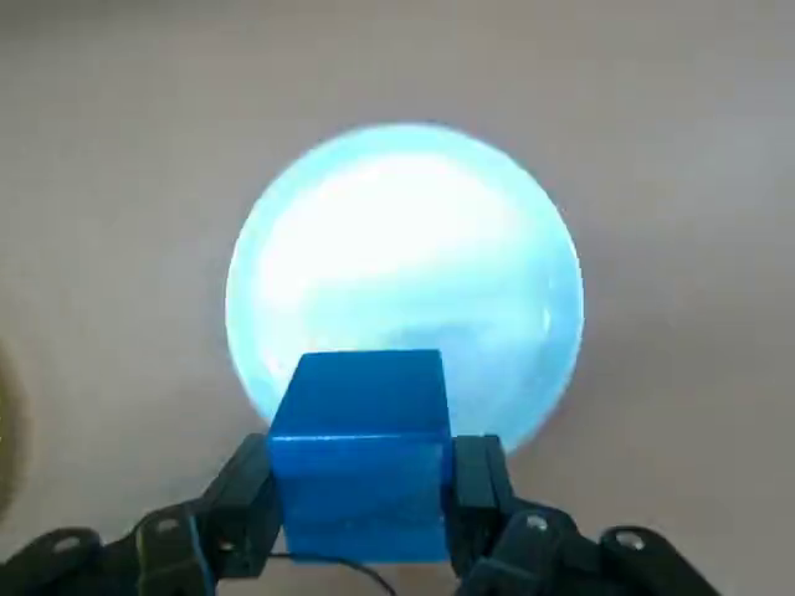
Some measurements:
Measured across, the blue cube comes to 5 cm.
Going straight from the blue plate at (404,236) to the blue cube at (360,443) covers 16 cm.
